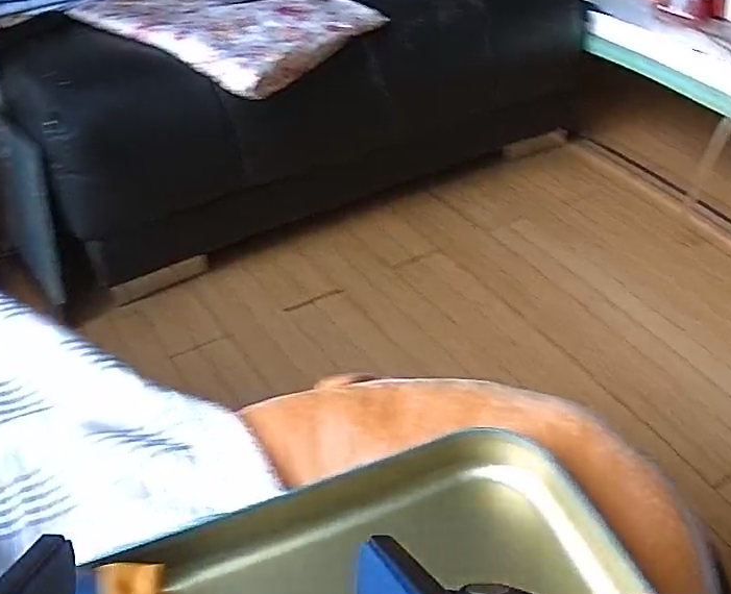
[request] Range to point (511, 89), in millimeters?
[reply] 1297 mm
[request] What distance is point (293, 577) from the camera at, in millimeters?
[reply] 343 mm
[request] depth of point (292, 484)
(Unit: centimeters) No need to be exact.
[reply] 39 cm
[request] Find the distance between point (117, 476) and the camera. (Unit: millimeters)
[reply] 408 mm
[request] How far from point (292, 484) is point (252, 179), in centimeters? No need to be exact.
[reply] 77 cm
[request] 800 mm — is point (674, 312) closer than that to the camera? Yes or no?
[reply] No
